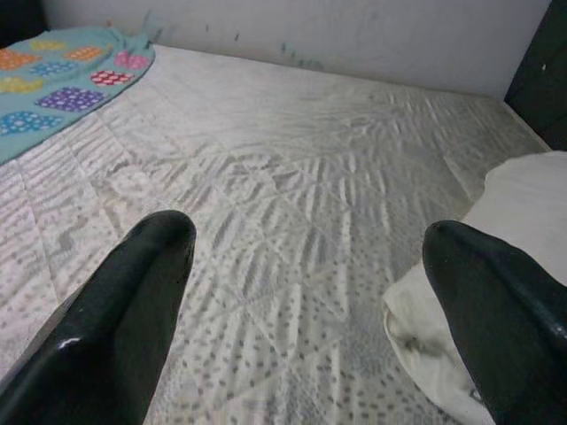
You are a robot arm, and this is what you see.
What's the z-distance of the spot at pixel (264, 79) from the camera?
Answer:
Looks like 1186 mm.
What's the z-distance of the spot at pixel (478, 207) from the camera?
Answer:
Looks like 559 mm.
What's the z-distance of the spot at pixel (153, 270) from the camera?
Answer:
Looks like 72 mm.
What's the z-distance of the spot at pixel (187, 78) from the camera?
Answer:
Looks like 1109 mm.
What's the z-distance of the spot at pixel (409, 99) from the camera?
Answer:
Looks like 1189 mm.
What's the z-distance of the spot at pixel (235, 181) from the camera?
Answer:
Looks like 685 mm.
